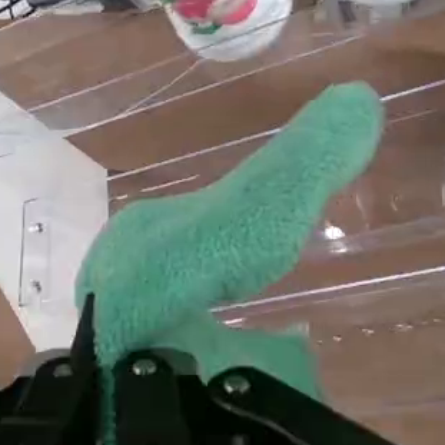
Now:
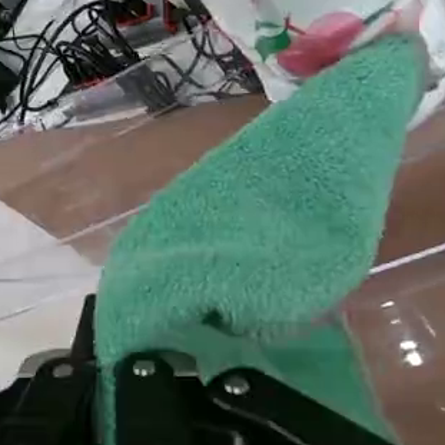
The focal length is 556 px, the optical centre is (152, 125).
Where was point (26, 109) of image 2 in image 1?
out of view
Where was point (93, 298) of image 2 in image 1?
on the gripper
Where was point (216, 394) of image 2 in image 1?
on the gripper
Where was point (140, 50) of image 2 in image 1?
out of view
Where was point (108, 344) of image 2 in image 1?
on the gripper
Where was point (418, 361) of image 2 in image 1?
hidden
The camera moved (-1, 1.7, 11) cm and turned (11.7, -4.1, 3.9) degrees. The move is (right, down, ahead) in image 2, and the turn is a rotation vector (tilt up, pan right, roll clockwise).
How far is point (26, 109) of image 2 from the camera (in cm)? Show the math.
In image 1: out of view, so can't triangulate
Depth ≈ 70.6 cm
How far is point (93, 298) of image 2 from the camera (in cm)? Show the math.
In image 1: it moves with the camera, so can't triangulate
Depth ≈ 14.0 cm
